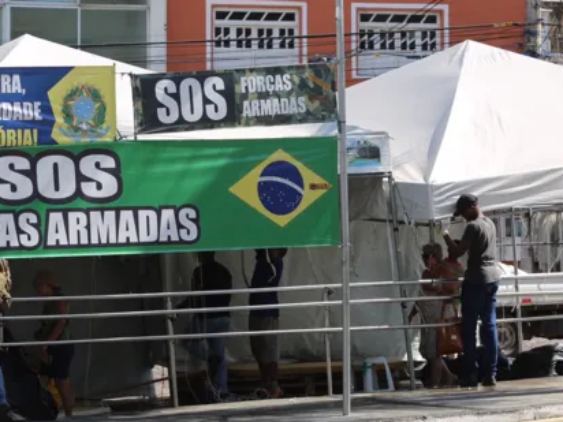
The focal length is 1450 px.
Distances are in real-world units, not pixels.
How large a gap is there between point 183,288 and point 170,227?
96.1 inches

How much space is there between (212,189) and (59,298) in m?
1.73

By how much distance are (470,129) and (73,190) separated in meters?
4.56

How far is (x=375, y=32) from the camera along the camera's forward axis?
2926 centimetres

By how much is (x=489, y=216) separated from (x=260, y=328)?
258 inches

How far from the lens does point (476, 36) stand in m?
29.7

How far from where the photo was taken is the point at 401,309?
15579 mm

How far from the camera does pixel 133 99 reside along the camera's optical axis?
12991mm

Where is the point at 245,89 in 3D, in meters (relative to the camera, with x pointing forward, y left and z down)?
(12.94, 0.32, -1.09)

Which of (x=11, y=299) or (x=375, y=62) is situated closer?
(x=11, y=299)

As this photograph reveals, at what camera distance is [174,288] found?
50.6 ft

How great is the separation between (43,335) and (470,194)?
4.30 metres

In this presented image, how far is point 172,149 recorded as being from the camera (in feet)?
43.2

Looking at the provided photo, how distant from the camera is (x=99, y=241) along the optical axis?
12.9 metres

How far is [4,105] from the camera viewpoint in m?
12.5

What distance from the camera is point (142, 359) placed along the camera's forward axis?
1519 cm

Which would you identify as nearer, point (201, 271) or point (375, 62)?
point (201, 271)

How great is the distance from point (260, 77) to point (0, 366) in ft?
11.4

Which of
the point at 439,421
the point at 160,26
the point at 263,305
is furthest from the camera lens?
the point at 160,26

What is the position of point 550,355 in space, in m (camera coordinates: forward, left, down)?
(15.76, -2.89, 1.56)

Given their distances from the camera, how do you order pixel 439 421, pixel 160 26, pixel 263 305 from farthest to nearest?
pixel 160 26, pixel 263 305, pixel 439 421

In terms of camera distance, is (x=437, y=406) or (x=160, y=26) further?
(x=160, y=26)

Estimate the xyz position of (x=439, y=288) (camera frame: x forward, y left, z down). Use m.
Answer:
(15.24, -1.65, 0.81)
